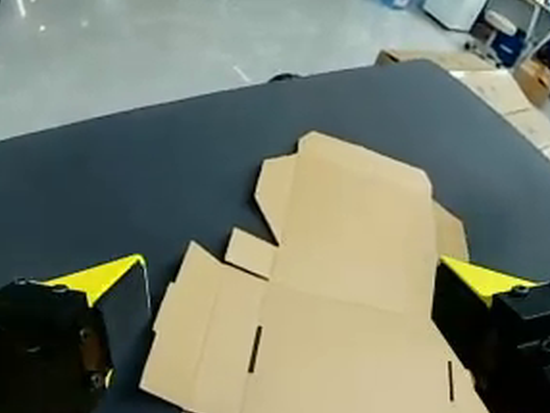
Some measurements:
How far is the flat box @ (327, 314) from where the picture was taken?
It's 0.357 m away.
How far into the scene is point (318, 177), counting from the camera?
Maybe 0.464 m.
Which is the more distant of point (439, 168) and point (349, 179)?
Point (439, 168), I'd say.
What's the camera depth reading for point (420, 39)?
I'd say 3.013 m.
